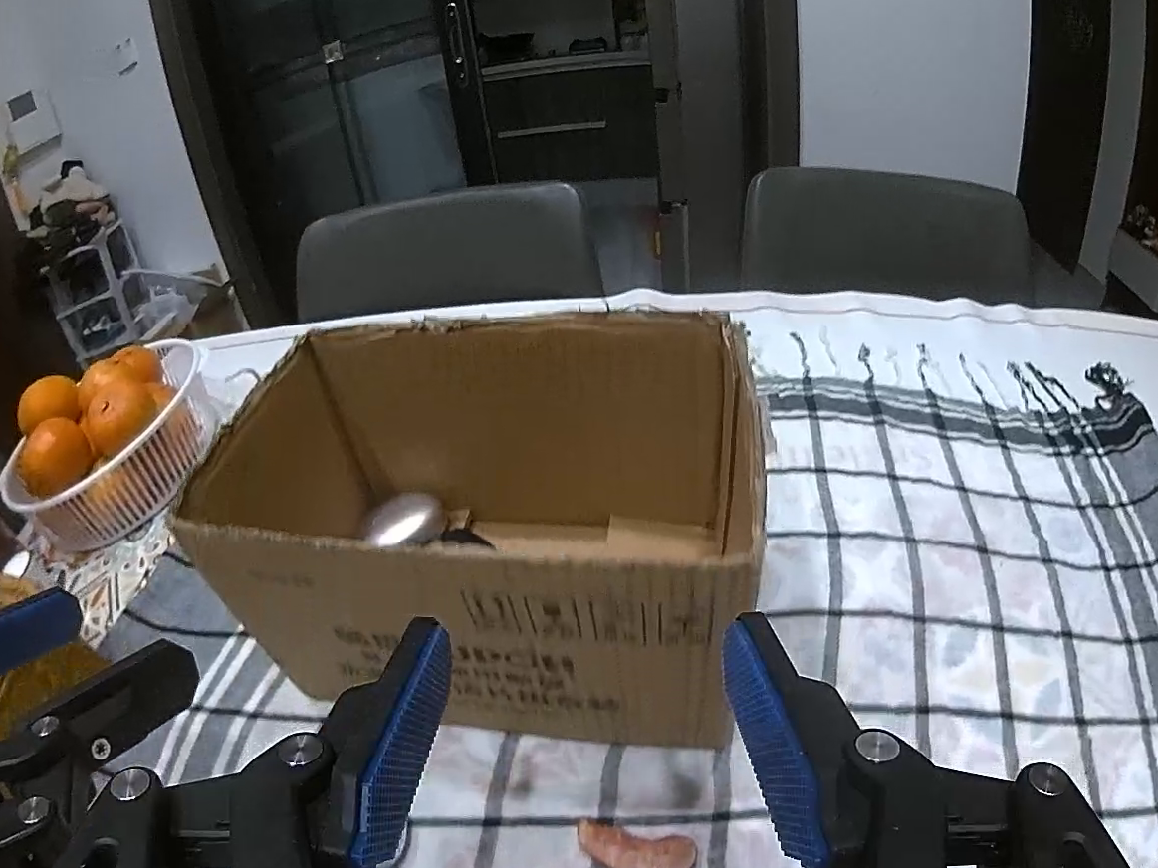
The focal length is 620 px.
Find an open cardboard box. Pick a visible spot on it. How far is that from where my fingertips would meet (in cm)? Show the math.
Where the fingertips would meet: pixel (589, 639), depth ≈ 12.9 cm
Open cardboard box: pixel (537, 642), depth ≈ 20.8 cm
Ahead = object depth − fingertip depth = 20.8 − 12.9 = 7.9 cm
Right of the fingertips ≈ -1.7 cm
Down from the fingertips ≈ 2.3 cm
Distance = √(ahead² + right² + down²) = √(7.9² + (-1.7)² + 2.3²) = 8.4 cm
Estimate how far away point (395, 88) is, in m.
1.249
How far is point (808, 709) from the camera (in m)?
0.084
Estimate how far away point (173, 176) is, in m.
1.286
